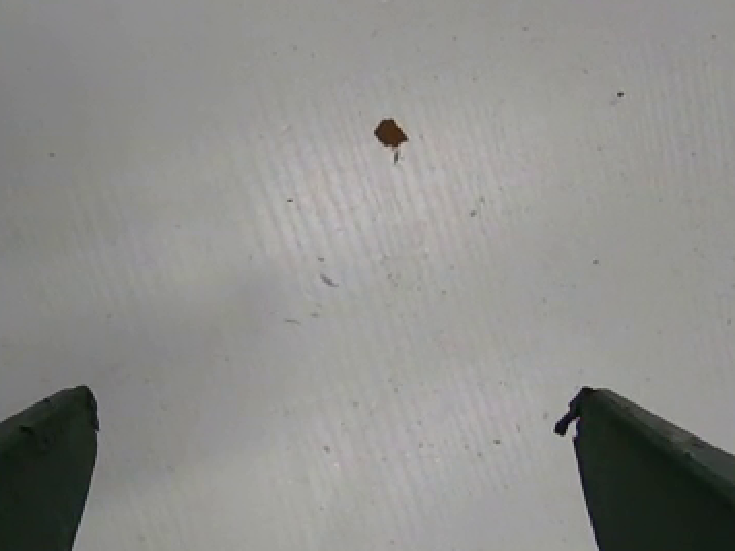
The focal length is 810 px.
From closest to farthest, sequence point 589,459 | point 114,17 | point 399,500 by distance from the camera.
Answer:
point 589,459
point 114,17
point 399,500

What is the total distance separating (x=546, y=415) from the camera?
0.332 meters

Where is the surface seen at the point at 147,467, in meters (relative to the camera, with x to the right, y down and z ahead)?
(-0.079, 0.069, 0.286)

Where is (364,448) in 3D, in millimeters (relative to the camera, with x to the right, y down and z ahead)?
(-1, 67, 309)

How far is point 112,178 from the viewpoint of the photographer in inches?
10.77

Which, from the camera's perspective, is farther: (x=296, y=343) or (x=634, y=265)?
(x=634, y=265)

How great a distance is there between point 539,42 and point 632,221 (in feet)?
0.268

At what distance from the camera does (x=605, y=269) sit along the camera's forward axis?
333mm

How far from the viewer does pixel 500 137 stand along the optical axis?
314mm

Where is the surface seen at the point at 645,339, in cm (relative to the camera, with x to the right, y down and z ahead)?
(11.6, 2.7, 34.2)

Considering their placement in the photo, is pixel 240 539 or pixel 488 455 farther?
pixel 488 455

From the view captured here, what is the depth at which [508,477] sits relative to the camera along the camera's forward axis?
329mm

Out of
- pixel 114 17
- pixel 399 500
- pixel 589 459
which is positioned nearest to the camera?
pixel 589 459

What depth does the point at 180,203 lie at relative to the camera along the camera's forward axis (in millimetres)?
281

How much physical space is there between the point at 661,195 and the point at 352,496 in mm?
176

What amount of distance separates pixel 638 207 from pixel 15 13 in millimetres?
243

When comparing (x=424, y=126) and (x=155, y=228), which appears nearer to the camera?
(x=155, y=228)

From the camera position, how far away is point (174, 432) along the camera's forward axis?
28.7 centimetres

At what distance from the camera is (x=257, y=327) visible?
293mm

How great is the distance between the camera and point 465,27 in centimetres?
30.5

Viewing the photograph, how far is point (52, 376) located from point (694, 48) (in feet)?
0.917

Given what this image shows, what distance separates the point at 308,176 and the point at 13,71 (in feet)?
0.340

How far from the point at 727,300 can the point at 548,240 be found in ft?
0.301
